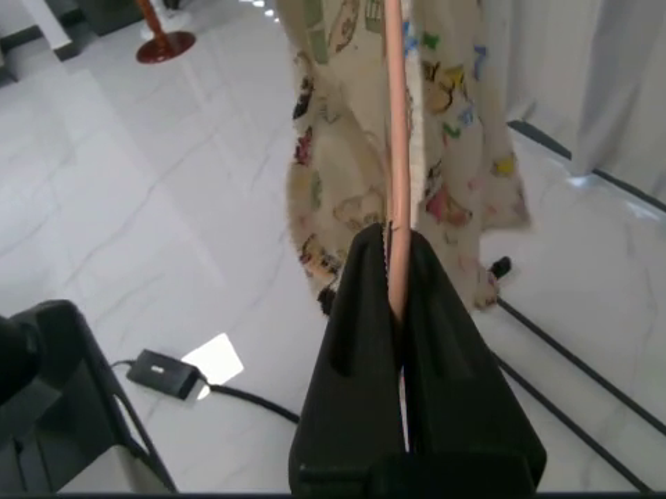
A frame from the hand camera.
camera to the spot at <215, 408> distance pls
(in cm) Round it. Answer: Close to 126 cm.
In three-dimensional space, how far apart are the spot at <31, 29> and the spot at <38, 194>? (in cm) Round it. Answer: 188 cm or so.
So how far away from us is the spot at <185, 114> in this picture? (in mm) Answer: It's roughly 2349 mm from the lens.
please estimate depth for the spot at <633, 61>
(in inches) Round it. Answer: 48 in.
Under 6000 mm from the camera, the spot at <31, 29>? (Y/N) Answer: Y
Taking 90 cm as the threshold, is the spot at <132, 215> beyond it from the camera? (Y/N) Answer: Y
